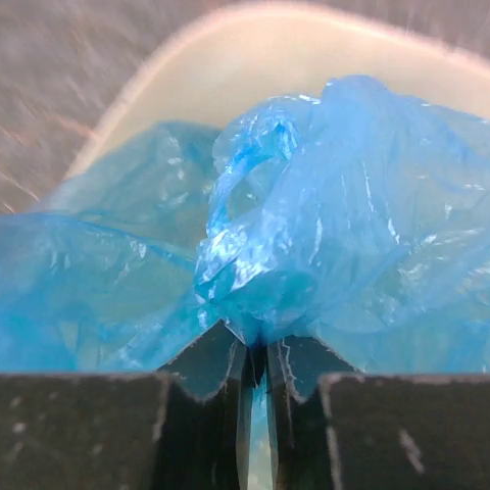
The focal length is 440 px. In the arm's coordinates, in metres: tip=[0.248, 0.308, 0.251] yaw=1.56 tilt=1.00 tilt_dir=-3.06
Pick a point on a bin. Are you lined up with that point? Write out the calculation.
Bin: at (257, 51)
Spot straight below the gripper: (301, 295)
Gap right in the image ≈ 0.000 m
Gap up in the image ≈ 0.087 m
Image right, in the arm's axes = (cos(yaw), sin(yaw)) = (cos(1.56), sin(1.56)) = (0.011, 1.000)
Image up, in the arm's axes = (-sin(yaw), cos(yaw)) = (-1.000, 0.011)
Move = gap right × image right + gap up × image up = 0.000 × (0.011, 1.000) + 0.087 × (-1.000, 0.011) = (-0.087, 0.001) m
New position = tip + move = (0.248, 0.308) + (-0.087, 0.001) = (0.161, 0.309) m
Distance to move = √((-0.087)² + 0.001²) = 0.087 m
Lined up (within 0.02 m)? 0.087 ≥ 0.02, so no
